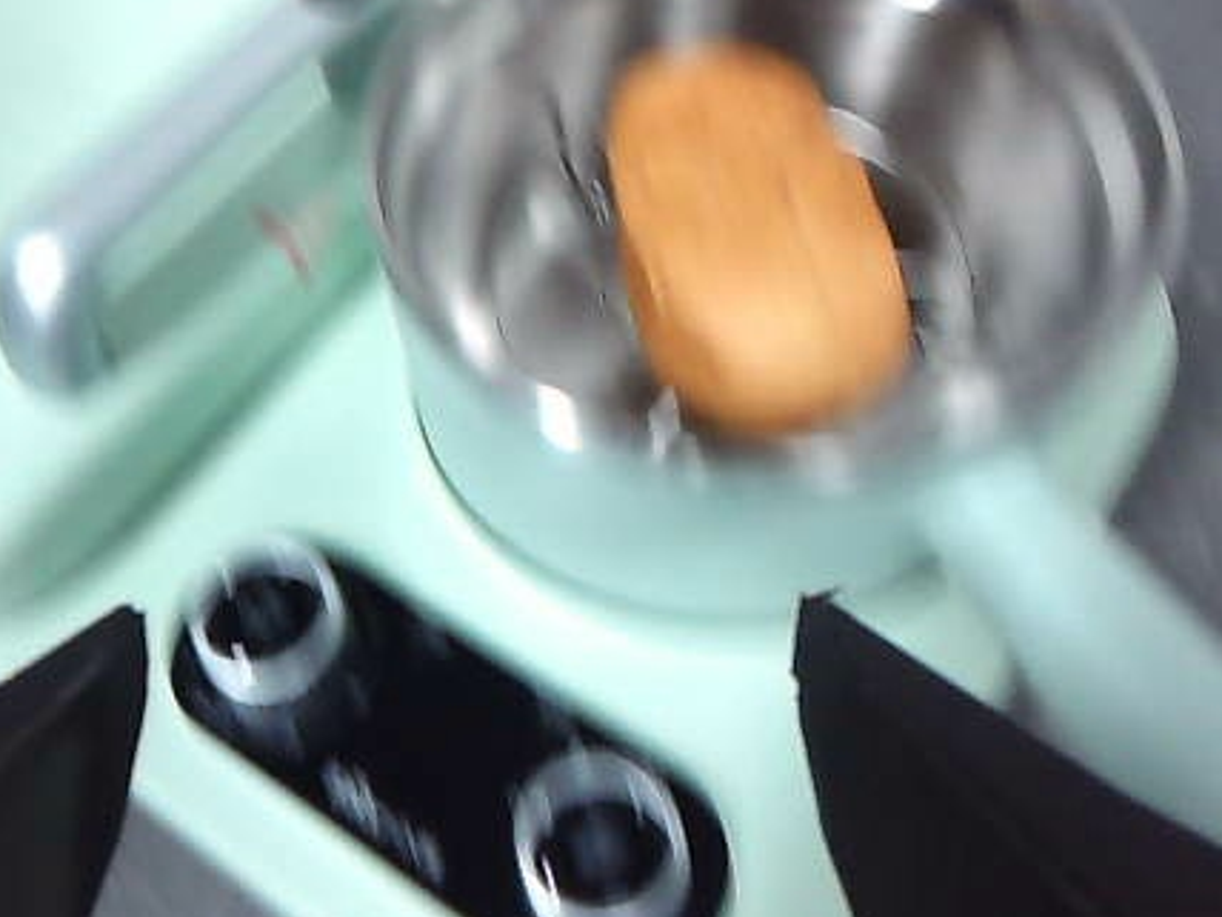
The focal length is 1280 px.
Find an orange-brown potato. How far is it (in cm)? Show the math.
Location: (760, 252)
Edges: (627, 270), (874, 200)
Apparent size = √((874 − 627)² + (270 − 200)²) = 257 px
True size ≈ 4.9 cm
Distance from the camera = focal length × true size / apparent size = 1280 × 4.9 / 257 = 24.4 cm
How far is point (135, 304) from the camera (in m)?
0.302
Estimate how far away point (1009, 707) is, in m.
0.294
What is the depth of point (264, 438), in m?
0.323
